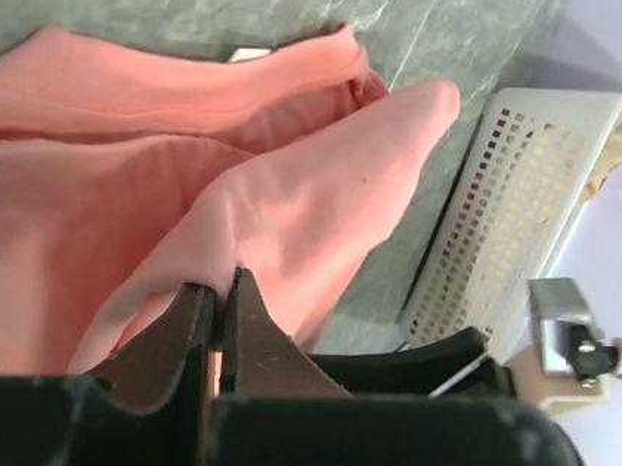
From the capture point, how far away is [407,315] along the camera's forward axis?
62.8 centimetres

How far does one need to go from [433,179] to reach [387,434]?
19.57 inches

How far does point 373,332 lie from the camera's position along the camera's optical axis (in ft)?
1.907

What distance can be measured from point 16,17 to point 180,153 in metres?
0.069

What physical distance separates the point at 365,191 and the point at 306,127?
77mm

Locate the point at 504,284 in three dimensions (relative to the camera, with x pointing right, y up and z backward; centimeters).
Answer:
(17.5, -4.7, -54.9)

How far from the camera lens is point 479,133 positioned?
0.557 m

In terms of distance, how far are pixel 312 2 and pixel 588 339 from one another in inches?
8.09

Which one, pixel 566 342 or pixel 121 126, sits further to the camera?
pixel 566 342

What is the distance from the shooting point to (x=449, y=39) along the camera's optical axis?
1.314 feet

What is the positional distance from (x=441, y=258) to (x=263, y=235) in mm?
460

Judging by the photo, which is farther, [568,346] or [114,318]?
[568,346]

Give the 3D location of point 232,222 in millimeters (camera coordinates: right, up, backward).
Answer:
(-20, 3, -147)

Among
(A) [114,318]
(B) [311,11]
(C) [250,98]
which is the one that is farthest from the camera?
(B) [311,11]

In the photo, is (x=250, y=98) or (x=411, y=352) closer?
(x=250, y=98)

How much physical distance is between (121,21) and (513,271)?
1.485 ft

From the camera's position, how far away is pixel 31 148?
0.497ft

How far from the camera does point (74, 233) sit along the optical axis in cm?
16.9

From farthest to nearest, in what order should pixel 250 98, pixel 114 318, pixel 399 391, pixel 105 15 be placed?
pixel 399 391 > pixel 250 98 > pixel 105 15 > pixel 114 318

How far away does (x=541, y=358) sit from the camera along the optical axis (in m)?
0.304

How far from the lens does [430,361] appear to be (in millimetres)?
347

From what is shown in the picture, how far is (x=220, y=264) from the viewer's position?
135 millimetres

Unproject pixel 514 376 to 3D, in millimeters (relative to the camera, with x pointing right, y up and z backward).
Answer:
(108, -76, -323)
